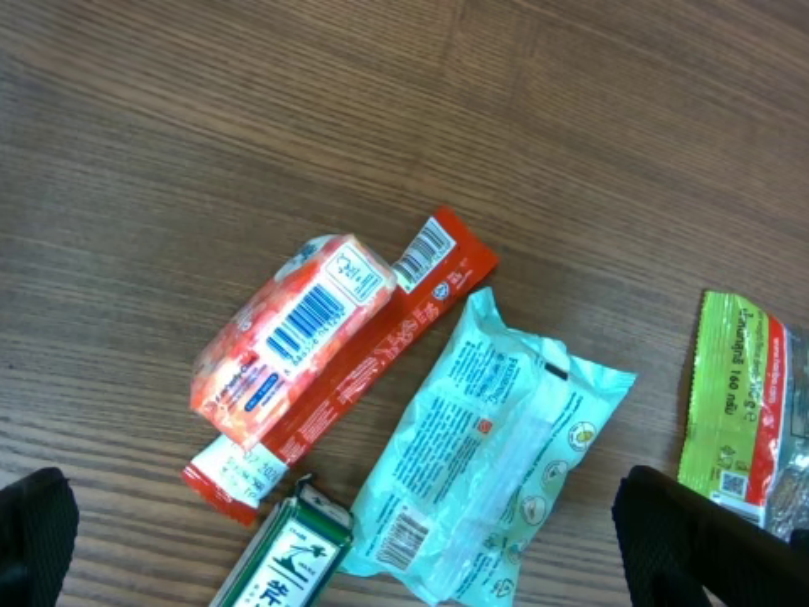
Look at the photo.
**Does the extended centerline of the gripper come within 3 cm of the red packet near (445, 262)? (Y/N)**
N.

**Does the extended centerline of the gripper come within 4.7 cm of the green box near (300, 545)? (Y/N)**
N.

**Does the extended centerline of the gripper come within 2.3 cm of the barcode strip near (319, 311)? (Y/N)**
Y.

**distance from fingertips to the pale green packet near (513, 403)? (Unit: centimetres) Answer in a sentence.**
The distance from the fingertips to the pale green packet near (513, 403) is 14 cm.

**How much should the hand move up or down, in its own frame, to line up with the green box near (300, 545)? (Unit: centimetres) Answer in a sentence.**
The TCP, moving up or down in the end effector's frame to center on the green box near (300, 545), needs to go 10 cm down.

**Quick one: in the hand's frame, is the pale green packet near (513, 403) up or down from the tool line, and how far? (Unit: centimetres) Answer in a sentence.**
For the arm to point straight at the pale green packet near (513, 403), its up/down shift in the tool frame is 6 cm down.

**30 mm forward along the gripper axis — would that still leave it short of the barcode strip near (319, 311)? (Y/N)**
Y.

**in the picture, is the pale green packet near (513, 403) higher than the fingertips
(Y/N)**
Y.

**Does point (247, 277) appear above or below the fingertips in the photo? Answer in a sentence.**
In the photo, point (247, 277) is above the fingertips.

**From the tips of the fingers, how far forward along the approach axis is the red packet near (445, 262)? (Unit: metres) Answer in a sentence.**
For the fingertips to be even with the red packet near (445, 262), the arm must advance 0.14 m.

